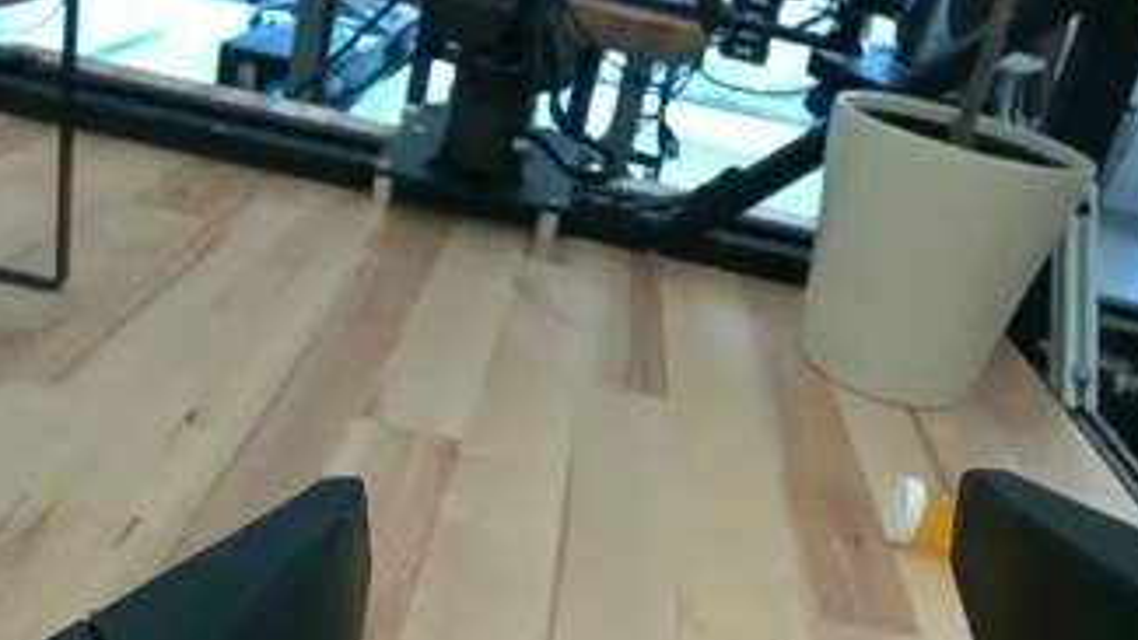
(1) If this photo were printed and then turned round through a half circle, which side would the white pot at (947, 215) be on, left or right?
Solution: left
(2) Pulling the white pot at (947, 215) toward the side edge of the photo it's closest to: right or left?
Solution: right
